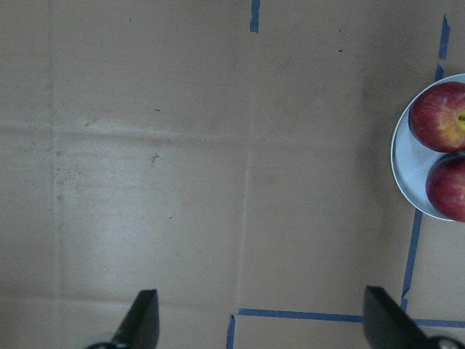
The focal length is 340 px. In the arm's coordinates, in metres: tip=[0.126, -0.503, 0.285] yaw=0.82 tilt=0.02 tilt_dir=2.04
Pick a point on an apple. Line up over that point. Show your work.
Apple: at (437, 114)
Going straight down, the gripper lands at: (244, 200)
Gap right in the picture: about 0.205 m
Gap up in the picture: about 0.101 m
Picture right, in the arm's axes = (cos(yaw), sin(yaw)) = (cos(0.82), sin(0.82)) = (0.682, 0.731)
Picture up, in the arm's axes = (-sin(yaw), cos(yaw)) = (-0.731, 0.682)
Move = gap right * picture right + gap up * picture up = 0.205 * (0.682, 0.731) + 0.101 * (-0.731, 0.682) = (0.066, 0.219) m
Target = tip + move = (0.126, -0.503) + (0.066, 0.219) = (0.192, -0.284) m
Distance to move = sqrt(0.066^2 + 0.219^2) = 0.229 m
Lined up before moving (within 0.02 m)? 0.229 >= 0.02, so no
